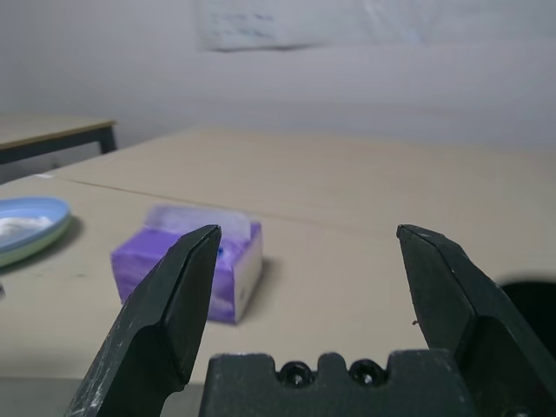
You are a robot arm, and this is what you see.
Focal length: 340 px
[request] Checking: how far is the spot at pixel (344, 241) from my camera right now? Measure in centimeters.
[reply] 45.3 cm.
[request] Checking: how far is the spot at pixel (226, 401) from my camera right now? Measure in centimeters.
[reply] 5.6 cm.
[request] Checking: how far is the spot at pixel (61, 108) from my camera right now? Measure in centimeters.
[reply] 192.3 cm.
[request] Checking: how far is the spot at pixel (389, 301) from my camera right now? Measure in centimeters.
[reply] 33.8 cm.
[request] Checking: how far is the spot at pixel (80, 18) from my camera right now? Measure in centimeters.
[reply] 166.0 cm.
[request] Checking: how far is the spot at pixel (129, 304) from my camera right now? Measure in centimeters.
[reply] 8.2 cm.
